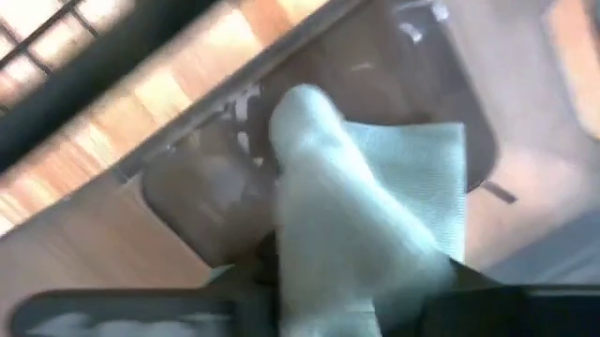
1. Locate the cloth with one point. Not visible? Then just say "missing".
(361, 200)
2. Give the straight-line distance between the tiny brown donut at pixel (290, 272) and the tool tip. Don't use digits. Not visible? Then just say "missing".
missing
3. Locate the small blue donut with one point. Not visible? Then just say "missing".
missing
